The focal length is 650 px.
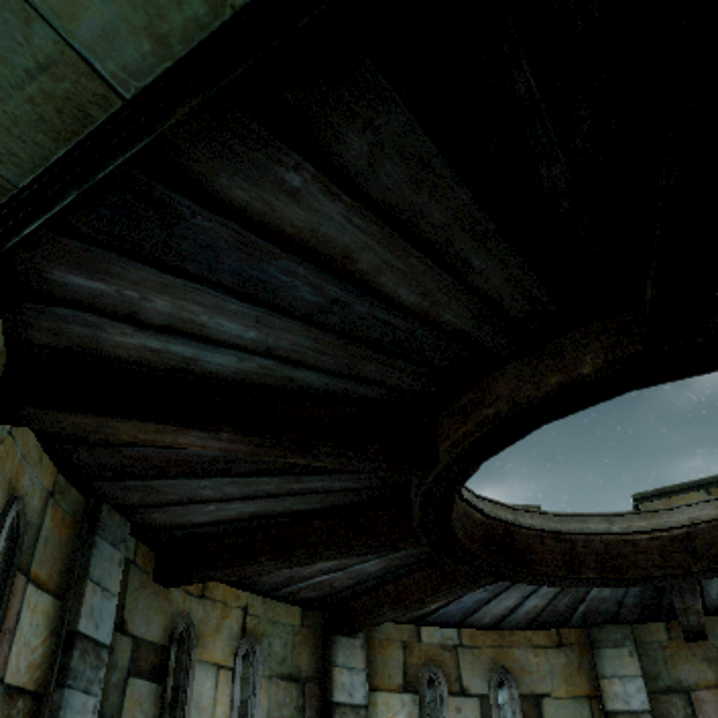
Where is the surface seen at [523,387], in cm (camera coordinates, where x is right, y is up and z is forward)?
(86, -18, 349)

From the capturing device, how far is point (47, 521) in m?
4.29

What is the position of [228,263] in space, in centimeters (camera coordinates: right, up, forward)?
(-60, 41, 302)

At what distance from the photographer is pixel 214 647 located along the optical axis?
607cm

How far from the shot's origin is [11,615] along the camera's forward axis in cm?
372

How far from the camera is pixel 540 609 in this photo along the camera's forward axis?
290 inches

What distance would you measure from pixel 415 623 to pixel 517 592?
61.3 inches

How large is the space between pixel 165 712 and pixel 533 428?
4079 mm

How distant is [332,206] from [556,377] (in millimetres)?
1459

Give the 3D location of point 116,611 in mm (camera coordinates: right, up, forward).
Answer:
(-1989, -2084, 5031)

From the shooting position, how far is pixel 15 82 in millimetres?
1760

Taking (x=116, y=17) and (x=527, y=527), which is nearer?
(x=116, y=17)

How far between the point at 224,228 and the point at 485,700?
694 centimetres

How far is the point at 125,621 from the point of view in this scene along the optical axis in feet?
16.8

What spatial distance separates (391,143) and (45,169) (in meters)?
1.22

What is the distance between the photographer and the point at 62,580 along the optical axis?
439 cm

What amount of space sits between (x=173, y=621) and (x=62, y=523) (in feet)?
5.94

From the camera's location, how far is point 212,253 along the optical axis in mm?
2966

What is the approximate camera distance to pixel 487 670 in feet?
25.4
